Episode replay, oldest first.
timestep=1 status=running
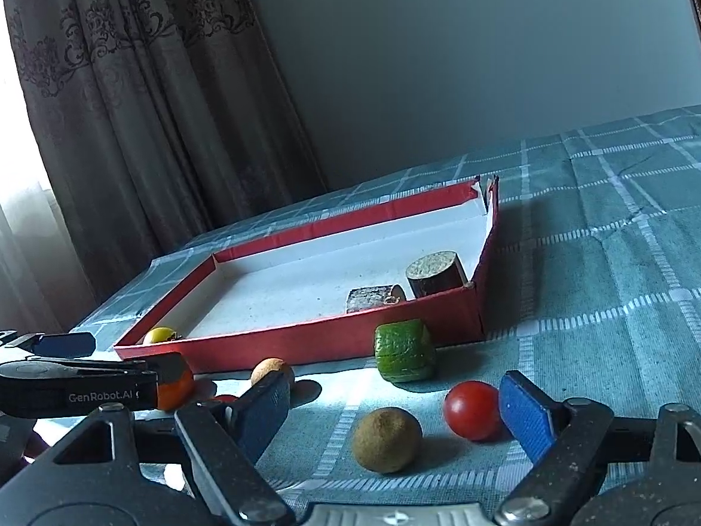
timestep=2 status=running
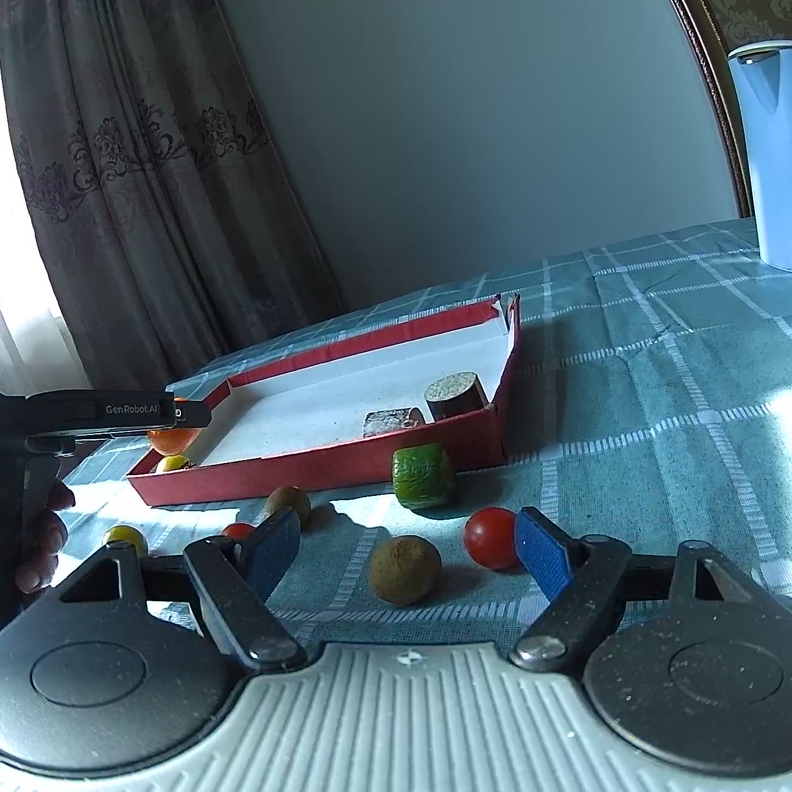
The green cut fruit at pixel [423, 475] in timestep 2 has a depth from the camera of 21.3cm.
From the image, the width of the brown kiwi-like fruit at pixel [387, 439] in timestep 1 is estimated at 2.9cm.
